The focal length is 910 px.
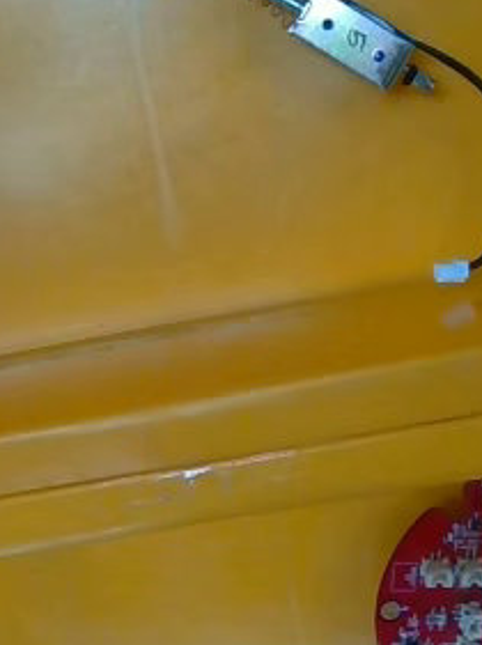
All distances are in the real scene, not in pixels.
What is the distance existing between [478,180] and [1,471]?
146 mm

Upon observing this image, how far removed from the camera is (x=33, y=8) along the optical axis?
9.90 inches

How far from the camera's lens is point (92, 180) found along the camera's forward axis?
0.26 meters

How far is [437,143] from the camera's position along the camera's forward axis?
246 mm

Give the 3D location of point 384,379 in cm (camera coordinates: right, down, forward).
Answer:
(3.2, 1.3, 19.7)

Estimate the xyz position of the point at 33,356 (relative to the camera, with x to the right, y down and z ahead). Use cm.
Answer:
(-5.9, 1.0, 26.8)

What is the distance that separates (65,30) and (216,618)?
0.18 m

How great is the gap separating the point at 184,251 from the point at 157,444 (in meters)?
0.07

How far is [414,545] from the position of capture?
259 mm

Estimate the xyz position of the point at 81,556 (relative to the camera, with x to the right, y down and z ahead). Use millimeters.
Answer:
(-50, 74, 287)

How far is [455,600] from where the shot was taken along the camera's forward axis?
0.855 ft

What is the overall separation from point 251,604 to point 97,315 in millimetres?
103

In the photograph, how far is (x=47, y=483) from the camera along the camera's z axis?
0.695 ft

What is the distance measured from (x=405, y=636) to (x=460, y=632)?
17mm

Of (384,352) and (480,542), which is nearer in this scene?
(384,352)

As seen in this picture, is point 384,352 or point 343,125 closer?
point 384,352

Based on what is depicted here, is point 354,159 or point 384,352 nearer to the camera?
point 384,352

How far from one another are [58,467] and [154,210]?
83 mm

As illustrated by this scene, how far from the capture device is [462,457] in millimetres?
199

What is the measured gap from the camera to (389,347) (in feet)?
0.68

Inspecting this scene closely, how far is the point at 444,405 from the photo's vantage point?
7.73 inches
